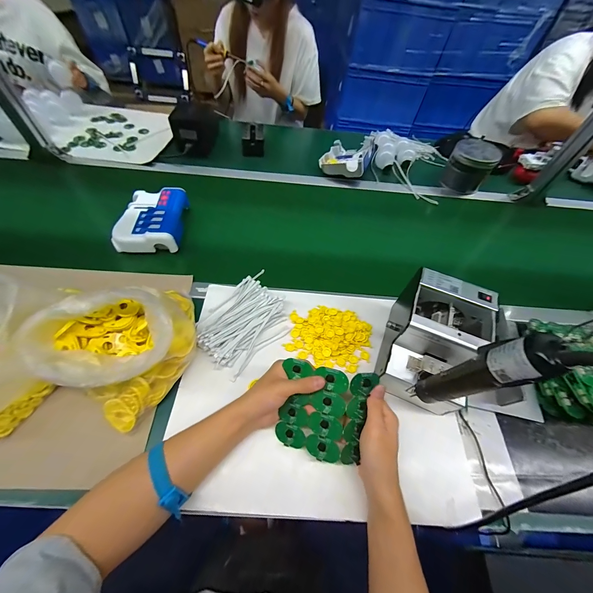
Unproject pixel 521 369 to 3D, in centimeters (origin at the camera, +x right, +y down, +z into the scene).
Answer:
(20.3, 6.6, 23.4)

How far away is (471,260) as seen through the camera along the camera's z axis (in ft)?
3.09

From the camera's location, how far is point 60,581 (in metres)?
0.25

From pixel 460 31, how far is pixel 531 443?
196.5cm

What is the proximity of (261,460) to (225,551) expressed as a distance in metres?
0.16

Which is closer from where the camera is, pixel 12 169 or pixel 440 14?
pixel 12 169

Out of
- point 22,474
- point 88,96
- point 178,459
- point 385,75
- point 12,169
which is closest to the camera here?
point 178,459

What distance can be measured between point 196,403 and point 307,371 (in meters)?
0.20

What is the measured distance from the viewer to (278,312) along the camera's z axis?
51.8 centimetres

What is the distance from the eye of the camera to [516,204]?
2.653 feet

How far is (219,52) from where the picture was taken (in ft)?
2.90

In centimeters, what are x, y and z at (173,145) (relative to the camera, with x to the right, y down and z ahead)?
(-39.7, -48.6, 83.3)

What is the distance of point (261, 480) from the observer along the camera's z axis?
15.43 inches

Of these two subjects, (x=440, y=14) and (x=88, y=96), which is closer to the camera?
(x=88, y=96)

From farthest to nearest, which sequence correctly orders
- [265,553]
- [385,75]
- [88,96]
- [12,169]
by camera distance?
[385,75]
[88,96]
[12,169]
[265,553]

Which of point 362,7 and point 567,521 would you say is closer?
point 567,521

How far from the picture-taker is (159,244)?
1.945 ft

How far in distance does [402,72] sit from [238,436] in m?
2.05

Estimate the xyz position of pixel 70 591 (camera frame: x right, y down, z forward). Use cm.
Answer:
(-21.7, 28.2, 24.8)

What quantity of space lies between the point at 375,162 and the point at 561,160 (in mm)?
491

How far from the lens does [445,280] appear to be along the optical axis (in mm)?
425

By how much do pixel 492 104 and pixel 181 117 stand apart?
46.89 inches

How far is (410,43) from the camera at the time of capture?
1.44 metres
